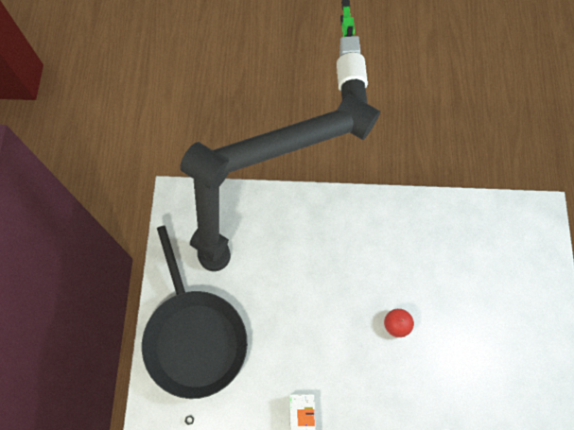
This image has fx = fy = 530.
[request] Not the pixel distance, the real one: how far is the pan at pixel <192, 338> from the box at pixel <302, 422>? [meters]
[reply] around 0.31m
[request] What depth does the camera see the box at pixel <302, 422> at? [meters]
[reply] around 1.13m
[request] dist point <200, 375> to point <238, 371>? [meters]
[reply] around 0.10m
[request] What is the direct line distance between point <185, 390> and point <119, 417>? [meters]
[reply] around 1.00m
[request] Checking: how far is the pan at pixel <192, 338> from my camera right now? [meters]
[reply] around 1.23m
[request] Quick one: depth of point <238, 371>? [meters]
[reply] around 1.16m
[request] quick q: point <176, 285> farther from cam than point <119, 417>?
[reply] nope
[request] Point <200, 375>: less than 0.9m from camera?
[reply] nope
